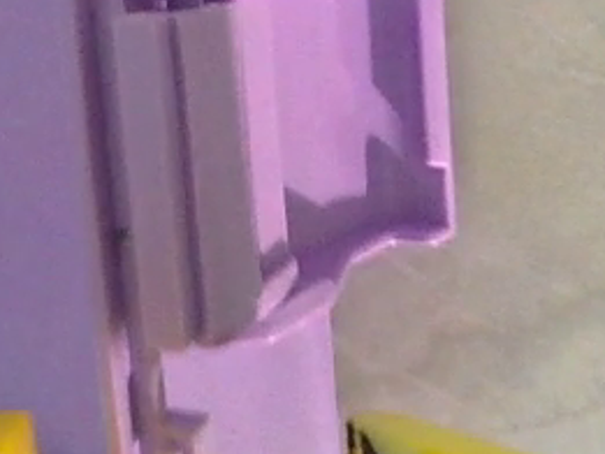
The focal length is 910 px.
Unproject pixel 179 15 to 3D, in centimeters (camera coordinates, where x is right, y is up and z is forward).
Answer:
(-1.1, 1.9, 7.9)

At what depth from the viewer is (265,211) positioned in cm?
8.9

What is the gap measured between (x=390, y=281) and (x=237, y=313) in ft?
0.24

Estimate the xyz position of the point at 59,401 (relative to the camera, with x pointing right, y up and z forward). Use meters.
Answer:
(-0.049, -0.035, 0.183)

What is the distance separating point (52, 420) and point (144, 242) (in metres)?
0.12

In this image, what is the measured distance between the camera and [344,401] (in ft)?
0.55

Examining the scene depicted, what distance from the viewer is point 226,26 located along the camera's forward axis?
0.08 metres

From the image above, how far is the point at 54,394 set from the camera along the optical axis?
0.602 ft

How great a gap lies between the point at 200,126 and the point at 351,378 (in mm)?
95

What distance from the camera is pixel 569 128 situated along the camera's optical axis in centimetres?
14.1

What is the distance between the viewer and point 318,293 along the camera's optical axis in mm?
111

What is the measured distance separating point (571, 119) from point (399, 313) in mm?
43

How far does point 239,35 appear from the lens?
0.08 meters

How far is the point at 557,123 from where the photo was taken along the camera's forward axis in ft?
0.46

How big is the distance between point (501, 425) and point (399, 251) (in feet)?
0.11

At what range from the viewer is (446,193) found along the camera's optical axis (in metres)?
0.14

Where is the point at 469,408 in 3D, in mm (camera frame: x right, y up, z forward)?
(27, -29, 160)
